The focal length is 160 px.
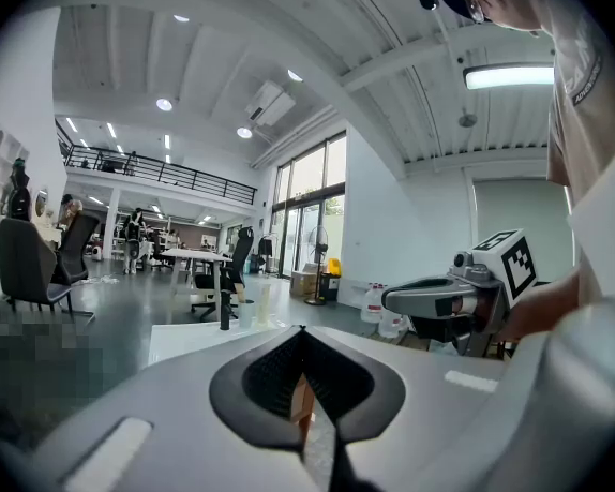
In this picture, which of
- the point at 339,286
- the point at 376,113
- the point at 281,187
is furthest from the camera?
the point at 281,187

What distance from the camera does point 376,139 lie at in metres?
1.668

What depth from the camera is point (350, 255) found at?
306.5cm

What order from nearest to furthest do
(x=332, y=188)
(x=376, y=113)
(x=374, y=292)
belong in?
(x=376, y=113) → (x=374, y=292) → (x=332, y=188)

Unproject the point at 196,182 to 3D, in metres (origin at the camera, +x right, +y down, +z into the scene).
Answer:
(-3.920, -2.282, 4.835)

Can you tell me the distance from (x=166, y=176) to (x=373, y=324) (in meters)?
6.961

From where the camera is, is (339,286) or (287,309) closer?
(287,309)

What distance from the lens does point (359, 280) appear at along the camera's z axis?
9.380ft

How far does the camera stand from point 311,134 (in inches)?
168.55

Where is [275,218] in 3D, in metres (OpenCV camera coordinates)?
(-1.105, -0.986, 5.553)

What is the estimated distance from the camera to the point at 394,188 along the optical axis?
257.2 centimetres

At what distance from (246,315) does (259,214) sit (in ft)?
18.250

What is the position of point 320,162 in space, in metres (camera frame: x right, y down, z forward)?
(0.398, -2.418, 4.373)

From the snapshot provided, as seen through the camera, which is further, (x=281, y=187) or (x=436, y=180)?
(x=281, y=187)

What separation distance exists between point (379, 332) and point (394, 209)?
6.419 ft

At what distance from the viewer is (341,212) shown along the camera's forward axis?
370.0 cm

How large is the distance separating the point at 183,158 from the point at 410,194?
22.572ft

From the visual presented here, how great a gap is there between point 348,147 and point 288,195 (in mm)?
2498

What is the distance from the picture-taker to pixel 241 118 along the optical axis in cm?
429.0

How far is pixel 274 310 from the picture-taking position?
85.43 inches

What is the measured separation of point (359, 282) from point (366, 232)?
92.8cm

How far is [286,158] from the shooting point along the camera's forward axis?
17.773 ft

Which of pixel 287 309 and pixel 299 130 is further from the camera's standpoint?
pixel 299 130
